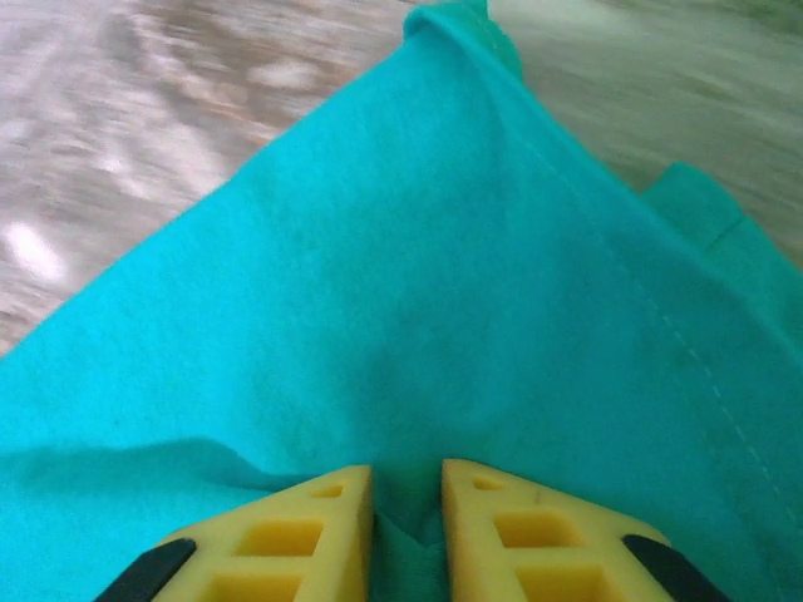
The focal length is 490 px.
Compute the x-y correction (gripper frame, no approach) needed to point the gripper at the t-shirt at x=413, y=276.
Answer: Shift 0.1 cm to the right and 3.1 cm up.
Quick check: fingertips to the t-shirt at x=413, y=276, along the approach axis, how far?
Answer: Estimated 3.0 cm.
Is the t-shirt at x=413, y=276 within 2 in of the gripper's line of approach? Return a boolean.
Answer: True
